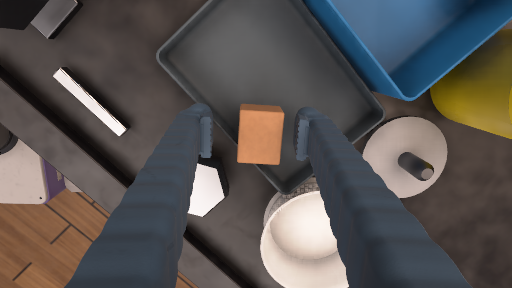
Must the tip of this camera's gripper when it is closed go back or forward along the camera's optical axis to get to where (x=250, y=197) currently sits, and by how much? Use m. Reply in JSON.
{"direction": "forward", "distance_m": 0.071}

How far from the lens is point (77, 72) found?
32.8cm

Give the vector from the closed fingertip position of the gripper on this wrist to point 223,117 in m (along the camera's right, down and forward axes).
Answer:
(-0.034, -0.016, 0.038)

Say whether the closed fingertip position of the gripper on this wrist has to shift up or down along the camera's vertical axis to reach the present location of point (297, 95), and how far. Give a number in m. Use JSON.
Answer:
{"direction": "up", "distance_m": 0.040}

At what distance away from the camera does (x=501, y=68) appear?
24.5 cm

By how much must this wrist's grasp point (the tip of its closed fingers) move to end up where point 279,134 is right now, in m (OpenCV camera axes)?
(0.023, 0.005, -0.025)

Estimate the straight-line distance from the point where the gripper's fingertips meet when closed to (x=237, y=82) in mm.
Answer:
63

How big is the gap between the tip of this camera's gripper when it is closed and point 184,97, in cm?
9.3

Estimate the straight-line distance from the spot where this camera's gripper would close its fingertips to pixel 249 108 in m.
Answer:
0.030

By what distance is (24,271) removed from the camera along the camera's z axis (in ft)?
4.623

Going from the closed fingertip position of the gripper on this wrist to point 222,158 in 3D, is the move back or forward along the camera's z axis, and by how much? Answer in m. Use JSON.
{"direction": "forward", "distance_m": 0.056}

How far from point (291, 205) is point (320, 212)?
0.123 ft

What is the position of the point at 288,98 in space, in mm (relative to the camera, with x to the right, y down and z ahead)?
(36, -50, 338)

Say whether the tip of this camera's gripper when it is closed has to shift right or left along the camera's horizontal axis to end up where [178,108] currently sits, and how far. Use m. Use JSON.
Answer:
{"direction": "left", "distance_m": 0.084}

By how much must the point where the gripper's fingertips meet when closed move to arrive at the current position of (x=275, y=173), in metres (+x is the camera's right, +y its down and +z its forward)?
(0.025, 0.048, 0.058)

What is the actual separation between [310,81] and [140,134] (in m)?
0.199

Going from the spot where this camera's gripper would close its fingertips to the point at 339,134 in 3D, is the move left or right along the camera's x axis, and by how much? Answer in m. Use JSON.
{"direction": "right", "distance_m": 0.065}

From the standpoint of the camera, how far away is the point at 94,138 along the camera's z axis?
0.348 metres

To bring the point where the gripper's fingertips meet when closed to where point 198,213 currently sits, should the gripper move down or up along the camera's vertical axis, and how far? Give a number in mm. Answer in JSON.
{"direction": "down", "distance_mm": 90}

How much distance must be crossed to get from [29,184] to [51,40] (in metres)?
0.943
